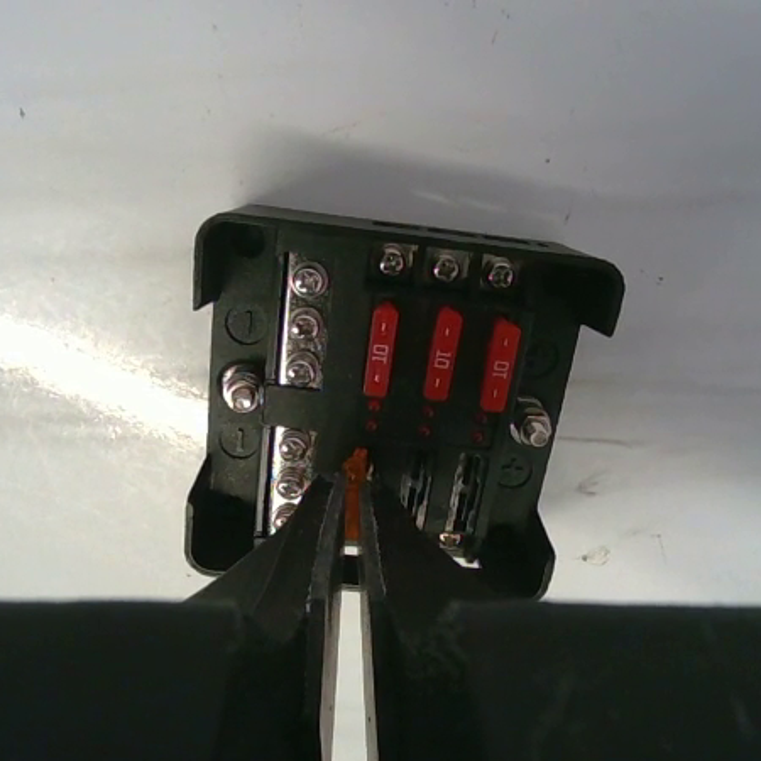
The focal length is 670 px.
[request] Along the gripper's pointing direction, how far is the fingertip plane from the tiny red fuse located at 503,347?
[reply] 23 millimetres
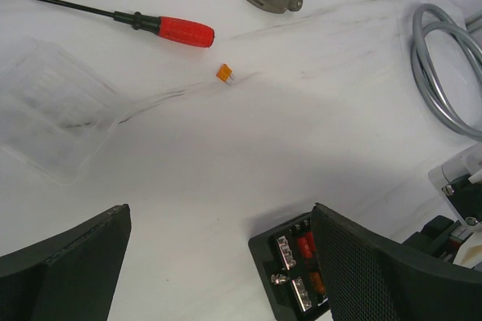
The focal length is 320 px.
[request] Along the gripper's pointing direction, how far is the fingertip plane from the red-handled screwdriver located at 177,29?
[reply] 222 millimetres
